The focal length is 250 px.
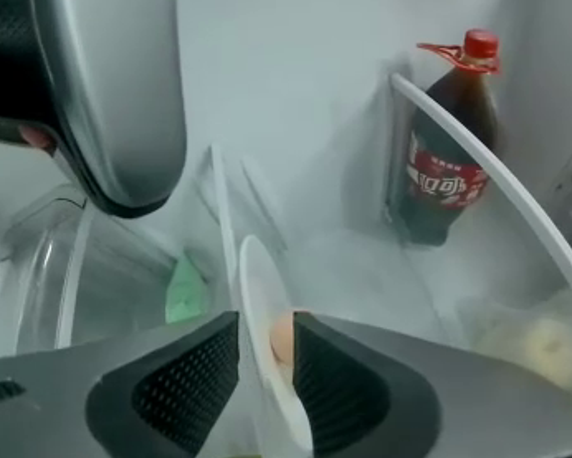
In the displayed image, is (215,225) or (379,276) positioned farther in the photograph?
(379,276)

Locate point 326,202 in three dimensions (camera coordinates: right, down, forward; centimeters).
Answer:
(6.3, -4.0, 38.5)

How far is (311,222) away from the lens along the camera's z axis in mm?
418

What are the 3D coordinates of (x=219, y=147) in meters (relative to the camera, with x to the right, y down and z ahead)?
(-0.068, -0.082, 0.240)

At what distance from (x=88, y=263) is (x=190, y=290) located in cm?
16.6

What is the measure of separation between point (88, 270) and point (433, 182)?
496 millimetres

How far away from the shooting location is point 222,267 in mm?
465

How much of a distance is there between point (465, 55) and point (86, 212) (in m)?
0.42

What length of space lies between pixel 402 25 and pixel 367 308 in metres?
0.38

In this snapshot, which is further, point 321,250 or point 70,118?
point 321,250

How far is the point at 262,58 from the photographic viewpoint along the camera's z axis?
182 mm

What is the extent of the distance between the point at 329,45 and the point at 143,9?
0.20 m

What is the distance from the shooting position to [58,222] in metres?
0.21

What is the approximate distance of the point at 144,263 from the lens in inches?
14.21

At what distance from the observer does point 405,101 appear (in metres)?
0.25

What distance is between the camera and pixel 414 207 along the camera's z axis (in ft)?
1.10

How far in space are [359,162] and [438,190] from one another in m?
0.11

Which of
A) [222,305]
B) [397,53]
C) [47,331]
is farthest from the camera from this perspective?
[222,305]

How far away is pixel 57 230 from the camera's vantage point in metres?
0.21

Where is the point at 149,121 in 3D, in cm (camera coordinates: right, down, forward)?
(-3.0, -2.3, 4.7)

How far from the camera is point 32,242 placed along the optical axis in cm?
19.7

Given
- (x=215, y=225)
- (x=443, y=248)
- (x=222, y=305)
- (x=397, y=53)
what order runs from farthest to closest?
(x=222, y=305)
(x=443, y=248)
(x=215, y=225)
(x=397, y=53)

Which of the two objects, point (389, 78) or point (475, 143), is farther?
point (389, 78)
